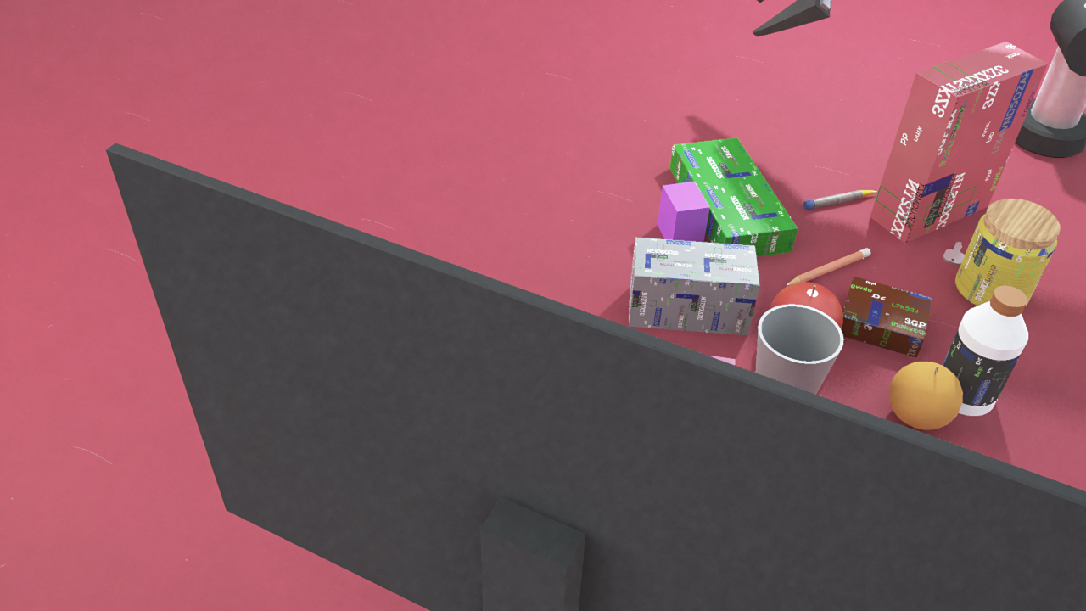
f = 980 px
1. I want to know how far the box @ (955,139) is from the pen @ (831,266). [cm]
19.8 cm
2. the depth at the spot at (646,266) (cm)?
104.6 cm
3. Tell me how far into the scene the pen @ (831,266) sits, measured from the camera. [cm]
115.6 cm
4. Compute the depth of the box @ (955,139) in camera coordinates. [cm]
111.7 cm
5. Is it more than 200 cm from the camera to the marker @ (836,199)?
no
